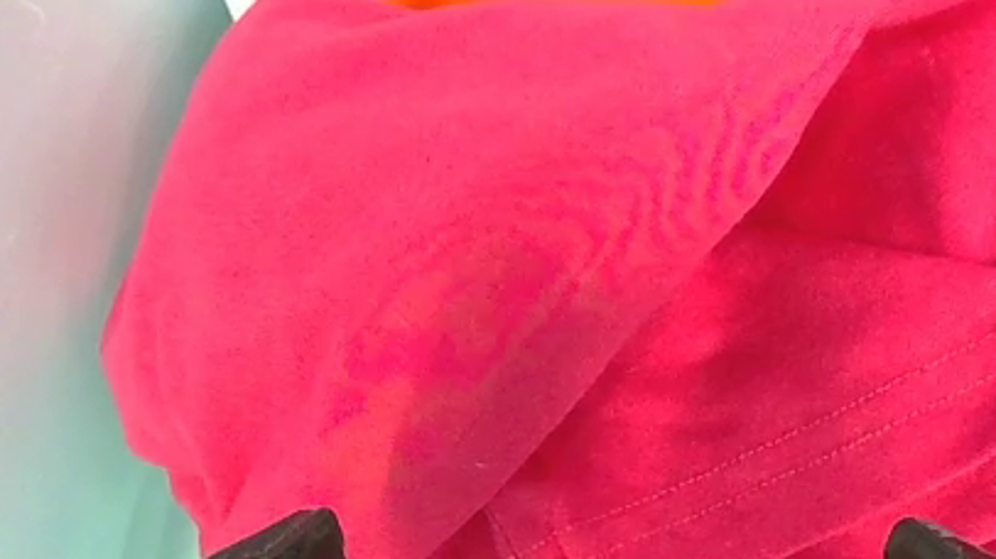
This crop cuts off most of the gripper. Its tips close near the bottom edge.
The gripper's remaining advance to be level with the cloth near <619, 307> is 39mm.
